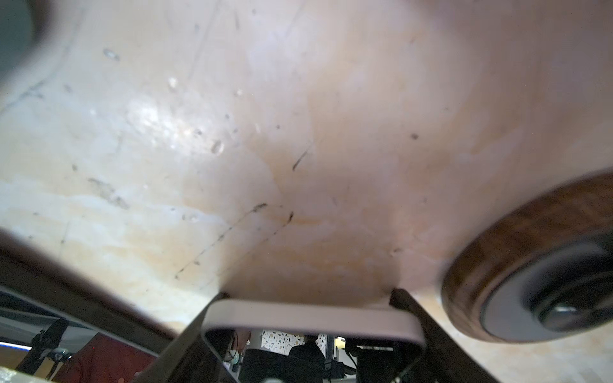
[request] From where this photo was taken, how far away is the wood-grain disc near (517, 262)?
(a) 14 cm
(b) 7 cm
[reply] b
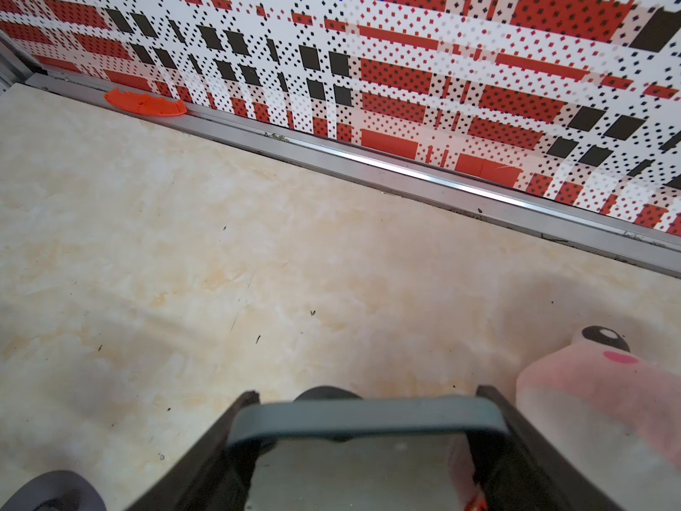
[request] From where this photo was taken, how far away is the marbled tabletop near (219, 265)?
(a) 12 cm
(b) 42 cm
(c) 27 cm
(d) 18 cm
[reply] c
